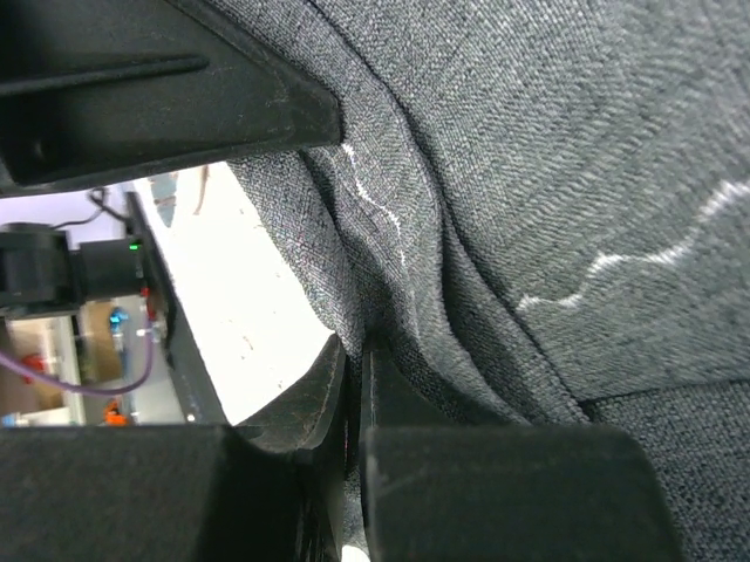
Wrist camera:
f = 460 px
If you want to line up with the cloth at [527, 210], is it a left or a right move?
It's right for the cloth at [527, 210].
